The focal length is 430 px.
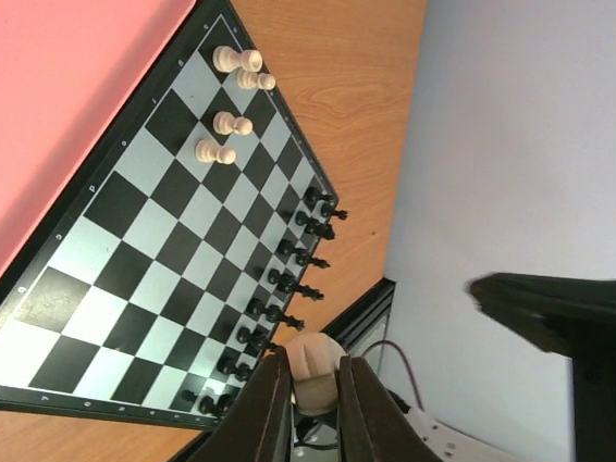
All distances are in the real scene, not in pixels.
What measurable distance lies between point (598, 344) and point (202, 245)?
0.26 metres

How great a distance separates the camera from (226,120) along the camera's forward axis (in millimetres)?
299

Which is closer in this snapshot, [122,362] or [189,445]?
[122,362]

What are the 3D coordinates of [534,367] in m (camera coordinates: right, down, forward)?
(0.401, 0.242, 0.743)

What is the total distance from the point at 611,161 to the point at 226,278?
58.6cm

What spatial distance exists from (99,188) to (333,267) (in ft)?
1.24

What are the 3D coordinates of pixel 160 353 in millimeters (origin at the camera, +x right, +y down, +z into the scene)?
(-110, 92, 318)

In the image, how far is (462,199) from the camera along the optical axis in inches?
29.02

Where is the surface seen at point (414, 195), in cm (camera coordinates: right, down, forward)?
(19.5, -6.6, 77.9)

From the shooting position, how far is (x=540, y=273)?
700 mm

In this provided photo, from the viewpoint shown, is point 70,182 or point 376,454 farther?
point 70,182

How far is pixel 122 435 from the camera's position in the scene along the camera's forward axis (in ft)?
1.08

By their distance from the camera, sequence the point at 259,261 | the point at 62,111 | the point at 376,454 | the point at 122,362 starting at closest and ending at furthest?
the point at 376,454 < the point at 62,111 < the point at 122,362 < the point at 259,261

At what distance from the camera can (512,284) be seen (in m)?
0.13

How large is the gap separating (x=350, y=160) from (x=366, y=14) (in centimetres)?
16.8

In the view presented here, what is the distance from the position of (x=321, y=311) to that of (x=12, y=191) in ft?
1.40

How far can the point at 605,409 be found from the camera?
0.510 ft

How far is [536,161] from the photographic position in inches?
26.06

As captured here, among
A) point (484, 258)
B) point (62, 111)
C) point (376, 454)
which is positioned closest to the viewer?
point (376, 454)

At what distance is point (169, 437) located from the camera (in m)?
0.38

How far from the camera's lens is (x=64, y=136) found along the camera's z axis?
23.0 centimetres

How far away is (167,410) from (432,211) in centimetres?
57.4

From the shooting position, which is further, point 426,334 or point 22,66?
point 426,334
